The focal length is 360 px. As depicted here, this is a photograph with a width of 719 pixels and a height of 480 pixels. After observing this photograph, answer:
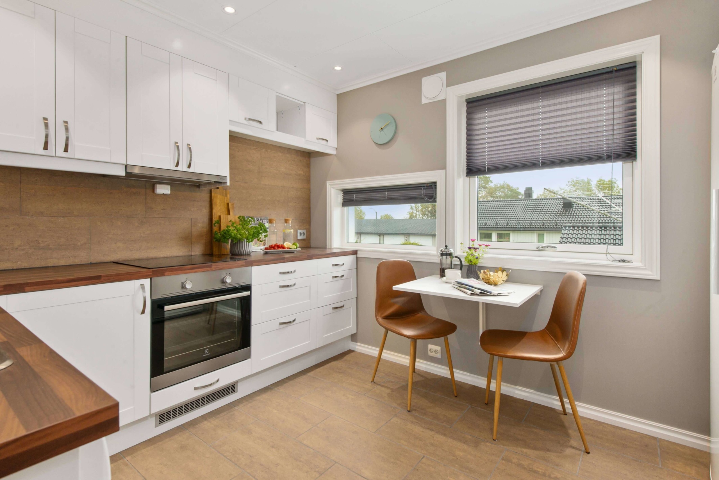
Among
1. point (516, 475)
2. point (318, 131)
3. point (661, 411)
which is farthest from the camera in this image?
point (318, 131)

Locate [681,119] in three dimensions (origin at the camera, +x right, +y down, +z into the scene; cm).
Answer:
(180, -67, 202)

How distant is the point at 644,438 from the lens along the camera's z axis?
2088 millimetres

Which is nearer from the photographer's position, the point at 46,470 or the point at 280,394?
the point at 46,470

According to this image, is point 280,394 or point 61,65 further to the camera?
point 280,394

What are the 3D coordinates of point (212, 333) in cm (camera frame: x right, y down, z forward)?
(-92, 59, 227)

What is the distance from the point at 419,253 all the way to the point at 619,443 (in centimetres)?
175

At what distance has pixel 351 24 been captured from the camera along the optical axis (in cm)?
246

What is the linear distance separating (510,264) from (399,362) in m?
1.28

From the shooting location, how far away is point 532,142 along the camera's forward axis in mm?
2580

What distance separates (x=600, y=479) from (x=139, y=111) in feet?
10.4

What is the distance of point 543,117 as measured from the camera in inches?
100

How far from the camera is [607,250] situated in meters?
2.35

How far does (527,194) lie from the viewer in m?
2.69

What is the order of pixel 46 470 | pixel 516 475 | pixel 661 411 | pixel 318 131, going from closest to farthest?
pixel 46 470 → pixel 516 475 → pixel 661 411 → pixel 318 131

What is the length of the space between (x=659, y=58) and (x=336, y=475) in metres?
2.87

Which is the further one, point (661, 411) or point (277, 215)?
point (277, 215)

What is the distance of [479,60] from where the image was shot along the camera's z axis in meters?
2.73

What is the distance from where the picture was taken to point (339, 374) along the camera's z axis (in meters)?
2.92

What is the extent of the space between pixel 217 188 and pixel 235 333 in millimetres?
1188

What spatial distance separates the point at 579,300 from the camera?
1924mm

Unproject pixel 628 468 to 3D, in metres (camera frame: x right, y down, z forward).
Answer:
(1.35, 1.15, 1.82)

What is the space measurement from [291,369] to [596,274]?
2.28 metres
